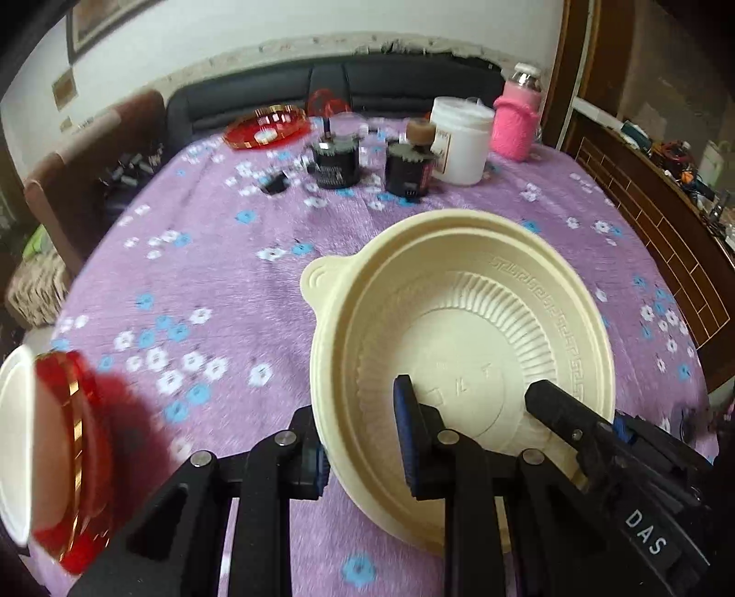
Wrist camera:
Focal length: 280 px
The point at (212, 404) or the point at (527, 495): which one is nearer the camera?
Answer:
The point at (527, 495)
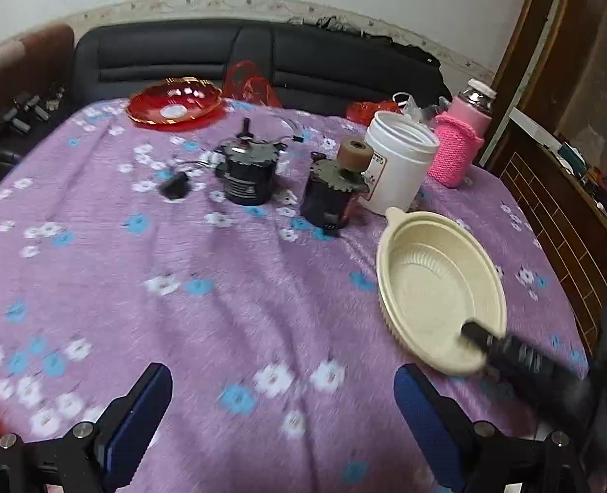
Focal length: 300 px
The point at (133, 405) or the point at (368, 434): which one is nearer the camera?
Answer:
The point at (133, 405)
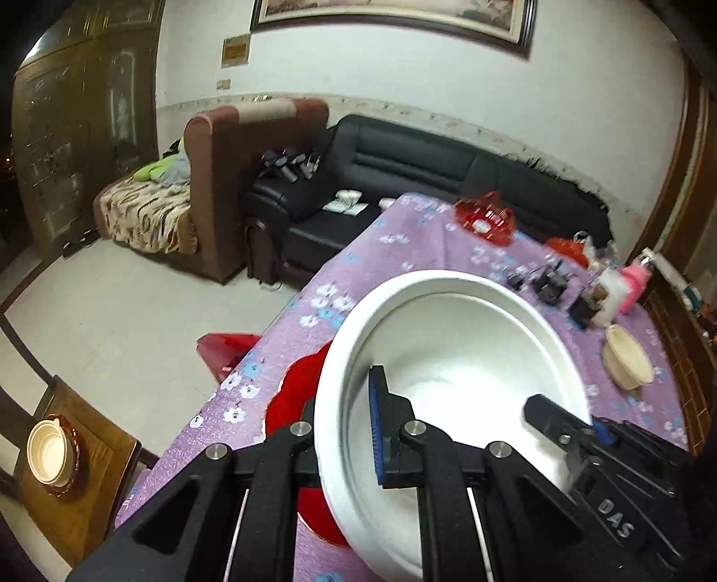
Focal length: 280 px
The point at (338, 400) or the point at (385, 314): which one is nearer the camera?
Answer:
The point at (338, 400)
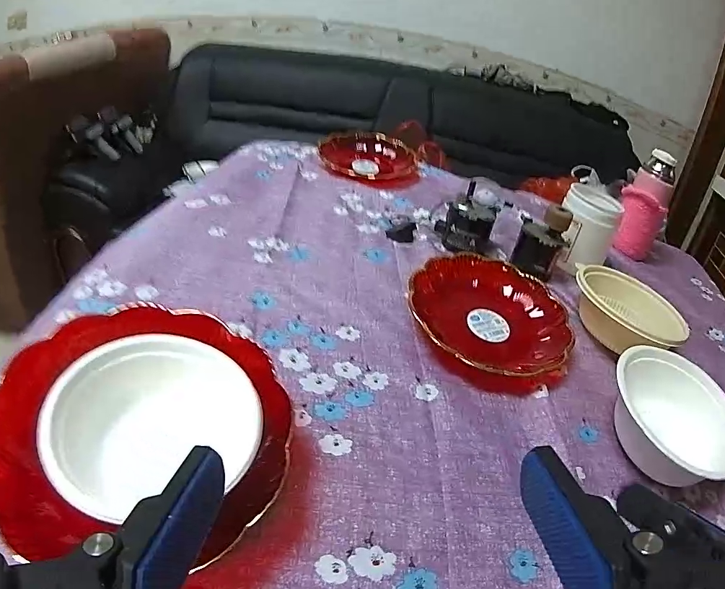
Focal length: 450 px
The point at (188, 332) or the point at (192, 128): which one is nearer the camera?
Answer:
The point at (188, 332)
